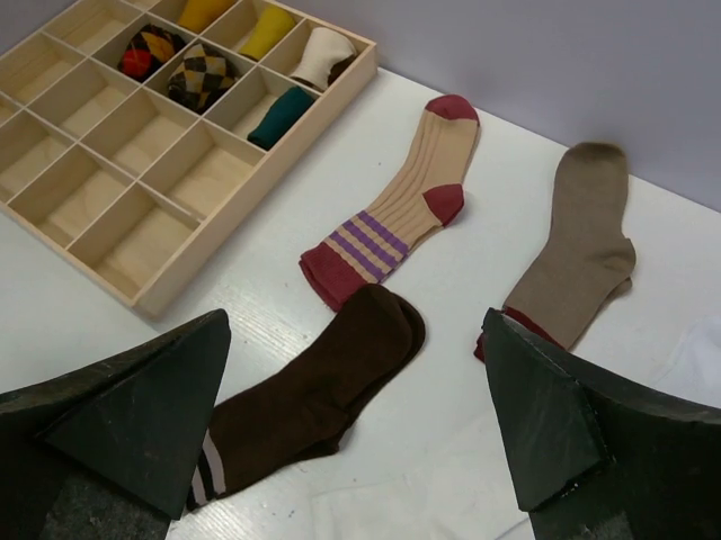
required lateral move for the brown sock seen at (291, 419)	left
camera range to the brown sock seen at (291, 419) (cm)	41.9
forward gap from the fingertips along the gripper's axis to the fabric seen at (421, 199) (cm)	31.2
